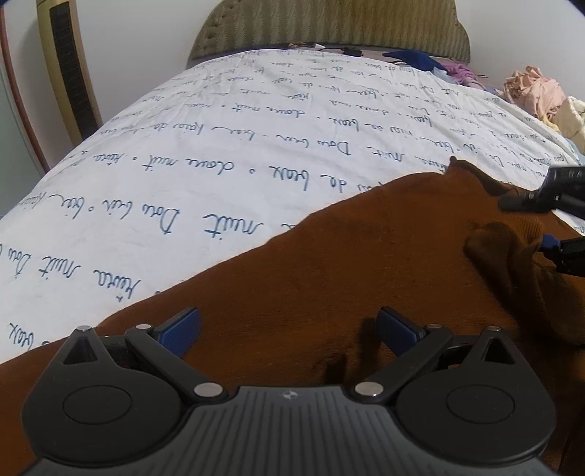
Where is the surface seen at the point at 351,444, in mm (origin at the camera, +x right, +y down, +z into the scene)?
(12, 38, 42)

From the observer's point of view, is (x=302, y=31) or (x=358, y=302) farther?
(x=302, y=31)

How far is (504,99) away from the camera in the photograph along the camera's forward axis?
0.828 metres

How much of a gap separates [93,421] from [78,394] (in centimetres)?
1.1

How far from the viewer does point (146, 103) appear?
15.53 inches

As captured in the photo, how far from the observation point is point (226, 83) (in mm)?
398

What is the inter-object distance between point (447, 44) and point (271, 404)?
7.244ft

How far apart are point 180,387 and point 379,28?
1.629 m

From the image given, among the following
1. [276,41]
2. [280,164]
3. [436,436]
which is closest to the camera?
[436,436]

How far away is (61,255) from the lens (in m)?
0.162

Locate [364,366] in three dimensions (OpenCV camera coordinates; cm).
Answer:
(4.1, 6.8, 14.1)

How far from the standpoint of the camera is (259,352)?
0.474 ft

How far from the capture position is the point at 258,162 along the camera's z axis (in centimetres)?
25.2

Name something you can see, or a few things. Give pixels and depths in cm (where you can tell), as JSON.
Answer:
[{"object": "brown garment", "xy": [365, 264], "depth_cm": 18.1}, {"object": "padded olive headboard", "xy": [329, 26], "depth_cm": 95.8}, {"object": "gold-framed panel", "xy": [65, 73]}]

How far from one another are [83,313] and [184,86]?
45.8 cm

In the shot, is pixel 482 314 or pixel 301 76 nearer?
pixel 482 314

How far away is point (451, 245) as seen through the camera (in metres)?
0.198

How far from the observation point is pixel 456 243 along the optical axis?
0.200m
